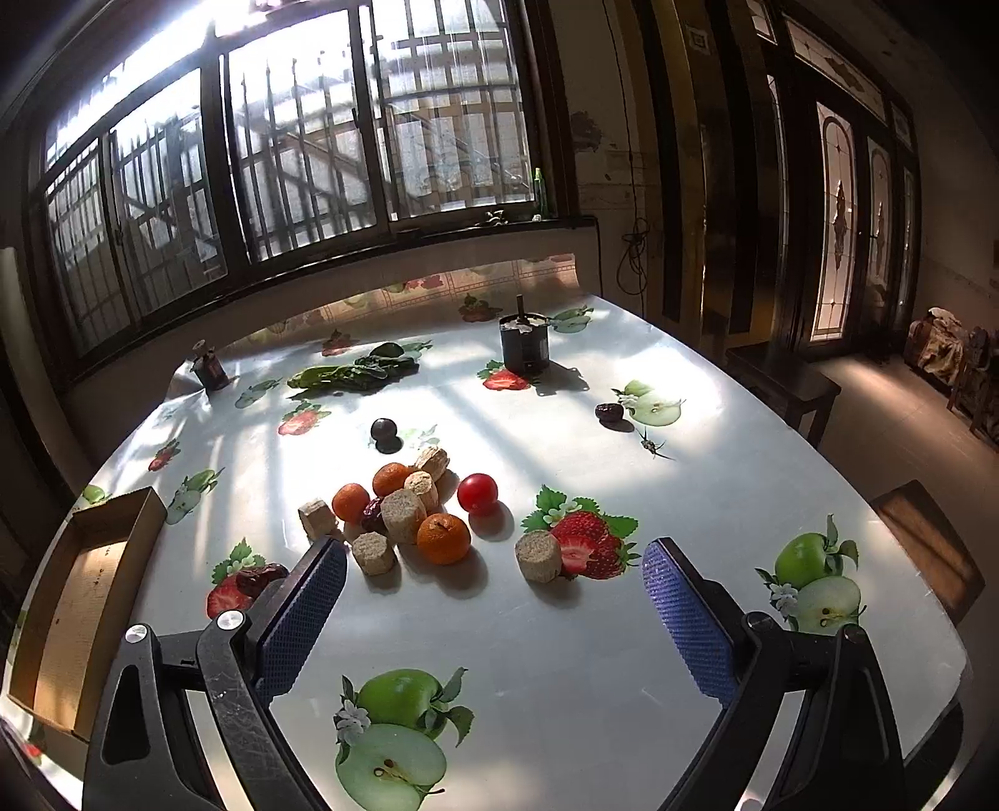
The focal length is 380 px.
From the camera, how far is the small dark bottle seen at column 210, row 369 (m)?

0.593

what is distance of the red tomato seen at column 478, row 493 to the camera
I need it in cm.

26.5

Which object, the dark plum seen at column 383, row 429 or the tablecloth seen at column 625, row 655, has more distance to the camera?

dark plum

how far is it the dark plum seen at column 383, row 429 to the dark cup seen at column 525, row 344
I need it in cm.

18.9

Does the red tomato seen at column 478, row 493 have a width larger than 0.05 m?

nope

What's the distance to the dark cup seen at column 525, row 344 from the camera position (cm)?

43.4

